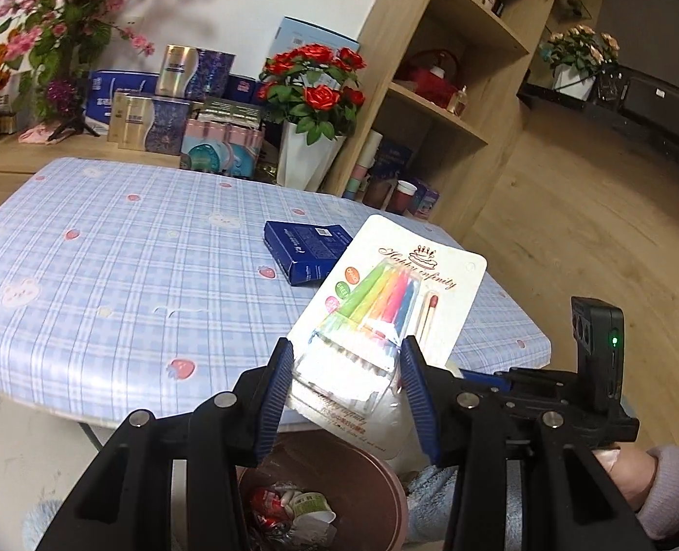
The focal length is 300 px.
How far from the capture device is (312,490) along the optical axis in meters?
0.509

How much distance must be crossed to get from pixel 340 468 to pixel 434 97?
42.78 inches

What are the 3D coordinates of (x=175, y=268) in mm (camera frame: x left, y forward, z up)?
(223, 363, 7)

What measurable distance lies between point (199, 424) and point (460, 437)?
0.067m

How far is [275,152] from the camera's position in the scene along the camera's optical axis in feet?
3.028

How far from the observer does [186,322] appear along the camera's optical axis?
0.306 meters

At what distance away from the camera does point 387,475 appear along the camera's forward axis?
39.0 centimetres

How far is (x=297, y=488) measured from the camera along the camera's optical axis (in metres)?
0.512

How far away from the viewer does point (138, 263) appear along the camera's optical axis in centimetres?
33.9

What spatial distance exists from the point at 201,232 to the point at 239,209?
128mm

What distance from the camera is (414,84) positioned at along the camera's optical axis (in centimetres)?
67.4

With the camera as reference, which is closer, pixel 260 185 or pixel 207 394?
pixel 207 394

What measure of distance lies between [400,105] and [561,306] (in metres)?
0.906

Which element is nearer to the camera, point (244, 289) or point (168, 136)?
point (244, 289)

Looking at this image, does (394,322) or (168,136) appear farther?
(168,136)

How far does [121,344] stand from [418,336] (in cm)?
28.6

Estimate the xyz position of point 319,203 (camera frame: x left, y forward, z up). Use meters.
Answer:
(0.051, 0.742, 0.182)

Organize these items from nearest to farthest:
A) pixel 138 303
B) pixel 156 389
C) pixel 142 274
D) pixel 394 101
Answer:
pixel 156 389 → pixel 138 303 → pixel 142 274 → pixel 394 101

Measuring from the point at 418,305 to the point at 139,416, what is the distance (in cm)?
12.4

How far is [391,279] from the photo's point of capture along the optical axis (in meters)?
0.146

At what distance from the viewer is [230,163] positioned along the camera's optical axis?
2.199ft

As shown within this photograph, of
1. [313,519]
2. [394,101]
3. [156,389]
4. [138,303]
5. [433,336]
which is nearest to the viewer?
[433,336]

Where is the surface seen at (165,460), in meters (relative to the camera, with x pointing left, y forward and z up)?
(0.047, 0.059, -0.050)
